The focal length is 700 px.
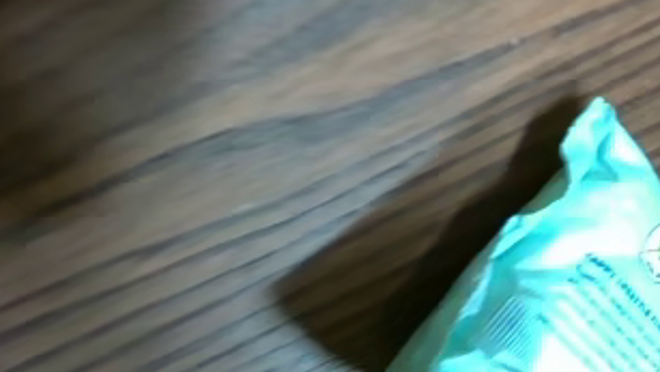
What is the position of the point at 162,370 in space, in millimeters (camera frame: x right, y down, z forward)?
(-31, 35, 139)

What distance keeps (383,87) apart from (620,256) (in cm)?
5.6

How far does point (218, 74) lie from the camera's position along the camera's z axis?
0.119 meters

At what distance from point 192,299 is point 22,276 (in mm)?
28

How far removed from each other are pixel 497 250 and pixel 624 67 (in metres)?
0.047

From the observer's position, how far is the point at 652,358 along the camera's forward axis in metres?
0.136

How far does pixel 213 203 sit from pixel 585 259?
0.069m

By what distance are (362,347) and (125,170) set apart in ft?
0.198

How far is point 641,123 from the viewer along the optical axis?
14.3cm

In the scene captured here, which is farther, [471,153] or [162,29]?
[471,153]

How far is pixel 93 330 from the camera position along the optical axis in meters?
0.132

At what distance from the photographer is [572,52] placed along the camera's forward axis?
0.132 m

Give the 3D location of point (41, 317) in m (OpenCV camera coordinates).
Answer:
(-0.049, 0.023, 0.128)

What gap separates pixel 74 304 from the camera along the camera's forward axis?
129 mm

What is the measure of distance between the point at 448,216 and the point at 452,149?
0.014m

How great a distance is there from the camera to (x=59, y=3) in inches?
4.32

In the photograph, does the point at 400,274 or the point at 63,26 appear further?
the point at 400,274

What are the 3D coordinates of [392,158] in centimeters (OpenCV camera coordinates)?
(1.2, -0.5, 13.2)

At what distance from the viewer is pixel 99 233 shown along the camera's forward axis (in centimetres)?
12.5

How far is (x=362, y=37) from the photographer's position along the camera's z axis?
0.122 m
